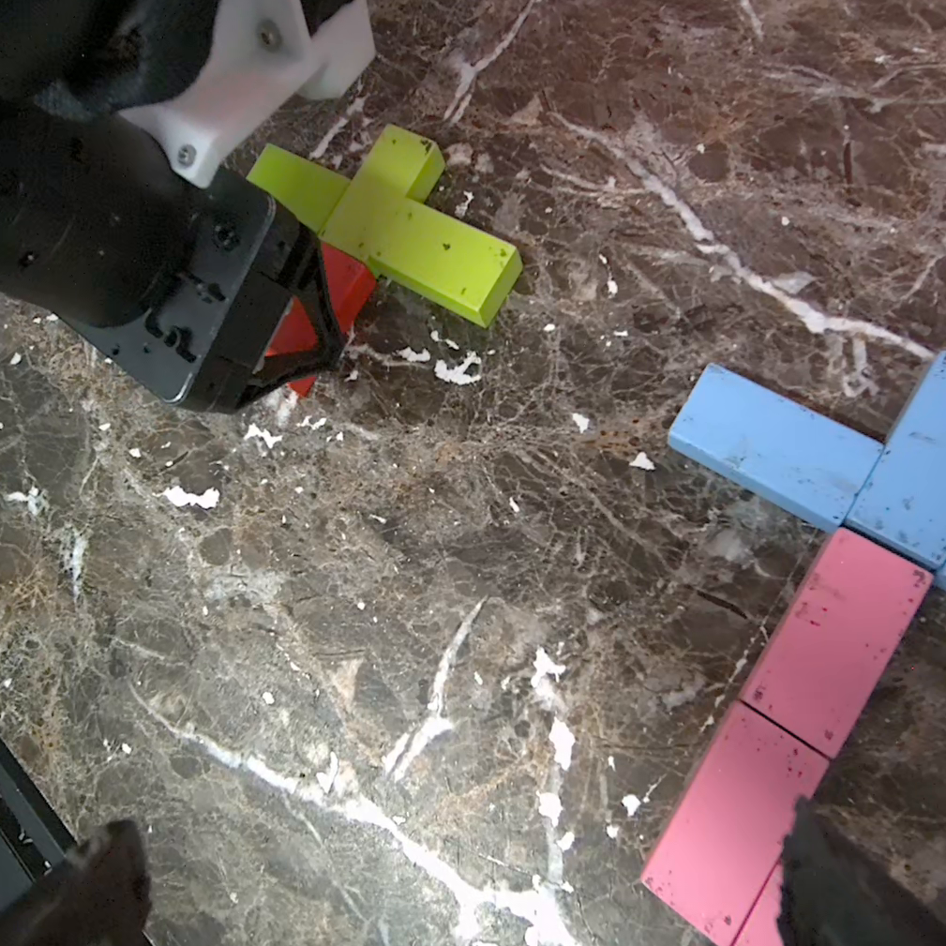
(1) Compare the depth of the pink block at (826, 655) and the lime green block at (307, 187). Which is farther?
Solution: lime green block
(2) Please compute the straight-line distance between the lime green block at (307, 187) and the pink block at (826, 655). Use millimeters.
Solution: 279
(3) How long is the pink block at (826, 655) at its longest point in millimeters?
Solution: 60
